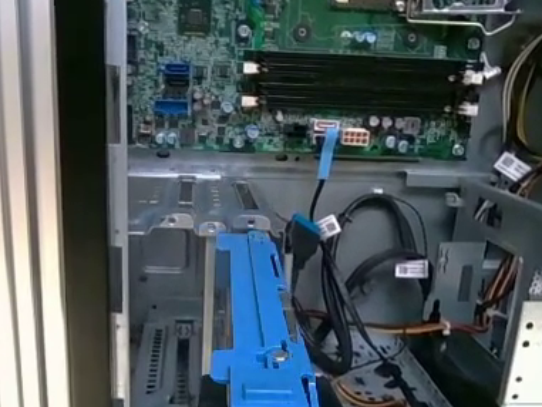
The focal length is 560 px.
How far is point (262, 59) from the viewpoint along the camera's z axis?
14.68 inches

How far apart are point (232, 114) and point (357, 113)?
86mm

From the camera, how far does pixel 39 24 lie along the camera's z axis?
0.38m

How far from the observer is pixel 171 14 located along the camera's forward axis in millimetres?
368

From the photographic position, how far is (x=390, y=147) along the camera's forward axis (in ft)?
1.31

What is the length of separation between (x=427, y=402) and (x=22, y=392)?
0.31 metres

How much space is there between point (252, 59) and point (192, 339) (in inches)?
7.78

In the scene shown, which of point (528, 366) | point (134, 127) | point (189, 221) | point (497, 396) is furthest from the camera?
point (134, 127)

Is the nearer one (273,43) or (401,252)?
(273,43)

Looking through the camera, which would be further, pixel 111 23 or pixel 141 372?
pixel 141 372

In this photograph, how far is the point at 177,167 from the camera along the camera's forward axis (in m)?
0.40

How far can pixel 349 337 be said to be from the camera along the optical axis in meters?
0.38

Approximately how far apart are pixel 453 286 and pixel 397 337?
7.5 cm

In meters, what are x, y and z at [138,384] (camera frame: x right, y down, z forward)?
(-0.080, 0.110, 0.330)

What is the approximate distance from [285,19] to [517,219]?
194 millimetres

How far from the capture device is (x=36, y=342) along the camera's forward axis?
419 mm

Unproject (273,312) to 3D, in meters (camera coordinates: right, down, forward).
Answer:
(0.001, 0.035, 0.178)

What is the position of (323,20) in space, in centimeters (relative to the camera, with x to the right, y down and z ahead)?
(3.4, -12.0, 38.3)

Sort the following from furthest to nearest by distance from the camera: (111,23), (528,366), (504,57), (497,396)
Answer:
(504,57)
(497,396)
(528,366)
(111,23)

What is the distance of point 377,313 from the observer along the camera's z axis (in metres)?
0.45

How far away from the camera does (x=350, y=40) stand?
1.271ft

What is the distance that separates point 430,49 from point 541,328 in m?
0.20
